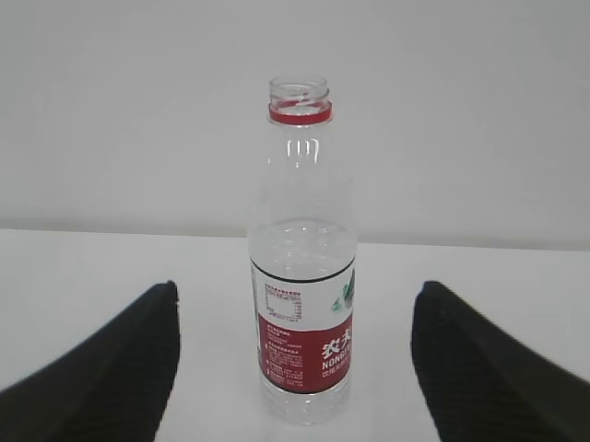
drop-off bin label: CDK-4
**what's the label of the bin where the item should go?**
CDK-4

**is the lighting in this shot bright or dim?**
bright and even

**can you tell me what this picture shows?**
a clear plastic bottle with a red and white label and no cap stands on a white surface in front of a pale wall, with dark gripper fingers on either side.

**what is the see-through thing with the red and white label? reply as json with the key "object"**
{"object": "plastic bottle"}

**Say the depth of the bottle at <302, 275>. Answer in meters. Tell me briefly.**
Estimated at 0.240 metres.

